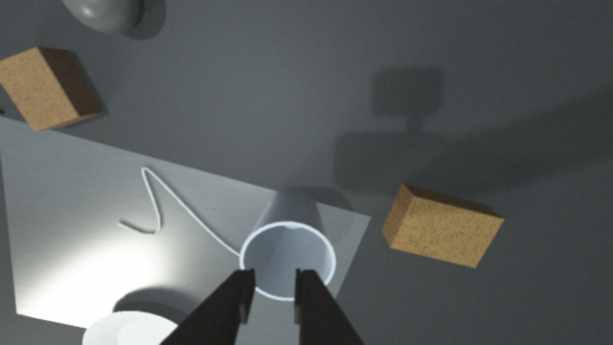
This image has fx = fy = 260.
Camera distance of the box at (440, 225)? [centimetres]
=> 28 cm.
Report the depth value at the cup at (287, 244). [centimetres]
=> 29 cm.
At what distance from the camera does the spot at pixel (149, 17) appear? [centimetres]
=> 24 cm.
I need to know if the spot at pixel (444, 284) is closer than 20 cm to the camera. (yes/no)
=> No.
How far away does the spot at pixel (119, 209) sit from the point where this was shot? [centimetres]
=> 31 cm.
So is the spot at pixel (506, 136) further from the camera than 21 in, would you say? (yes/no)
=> No.
